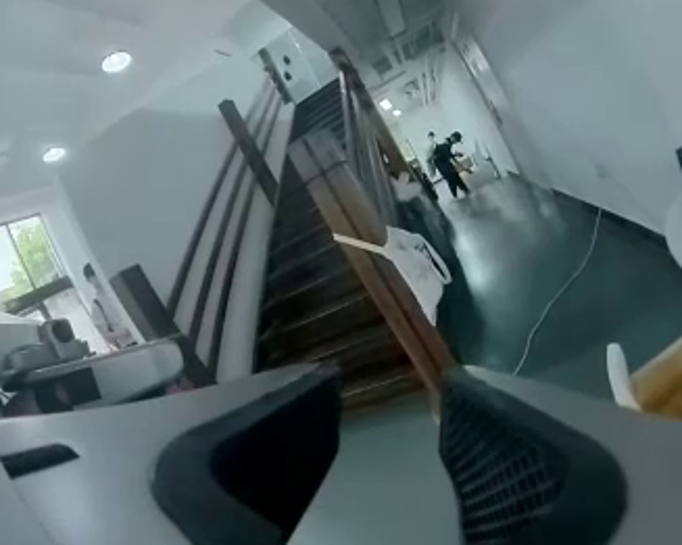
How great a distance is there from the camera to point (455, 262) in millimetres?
2700

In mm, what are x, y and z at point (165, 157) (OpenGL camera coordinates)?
(-1485, 898, -2382)

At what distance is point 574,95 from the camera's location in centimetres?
128.1

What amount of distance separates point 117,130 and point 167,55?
184.64 inches

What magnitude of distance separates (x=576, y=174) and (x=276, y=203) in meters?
2.910

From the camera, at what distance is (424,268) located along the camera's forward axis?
1190 mm

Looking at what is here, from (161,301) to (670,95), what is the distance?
8.686 ft

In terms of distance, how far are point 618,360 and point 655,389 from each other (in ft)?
0.296

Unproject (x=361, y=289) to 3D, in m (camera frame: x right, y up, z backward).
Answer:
(0.137, -0.114, -2.120)

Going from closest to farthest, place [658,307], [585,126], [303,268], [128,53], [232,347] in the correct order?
1. [658,307]
2. [585,126]
3. [232,347]
4. [303,268]
5. [128,53]

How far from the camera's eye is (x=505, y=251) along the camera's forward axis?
239.1cm

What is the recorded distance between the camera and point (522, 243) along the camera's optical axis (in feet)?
7.593

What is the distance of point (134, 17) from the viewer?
3.819 meters

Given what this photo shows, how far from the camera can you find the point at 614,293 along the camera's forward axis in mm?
1228

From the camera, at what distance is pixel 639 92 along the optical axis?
0.777 metres

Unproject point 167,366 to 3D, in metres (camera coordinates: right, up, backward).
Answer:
(-0.106, -0.059, -0.186)

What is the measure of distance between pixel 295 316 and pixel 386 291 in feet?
4.247

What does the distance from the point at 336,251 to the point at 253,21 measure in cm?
586.3

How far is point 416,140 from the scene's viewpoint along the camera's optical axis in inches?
198.51

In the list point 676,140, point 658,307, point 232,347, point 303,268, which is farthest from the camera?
point 303,268

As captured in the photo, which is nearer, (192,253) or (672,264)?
(672,264)

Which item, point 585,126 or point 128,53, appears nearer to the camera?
point 585,126

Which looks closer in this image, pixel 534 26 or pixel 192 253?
pixel 534 26
